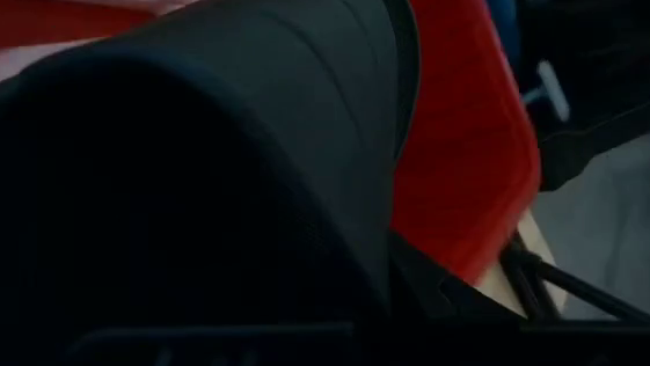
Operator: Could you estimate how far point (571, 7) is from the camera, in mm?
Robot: Roughly 1342 mm from the viewpoint.
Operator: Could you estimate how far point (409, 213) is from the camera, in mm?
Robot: Roughly 329 mm from the viewpoint.
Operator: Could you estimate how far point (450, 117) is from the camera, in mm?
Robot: Roughly 377 mm from the viewpoint.
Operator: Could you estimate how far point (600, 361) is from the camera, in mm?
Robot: Roughly 34 mm from the viewpoint.
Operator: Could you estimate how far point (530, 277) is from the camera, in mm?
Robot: Roughly 663 mm from the viewpoint.
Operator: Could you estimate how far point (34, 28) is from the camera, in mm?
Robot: Roughly 276 mm from the viewpoint.
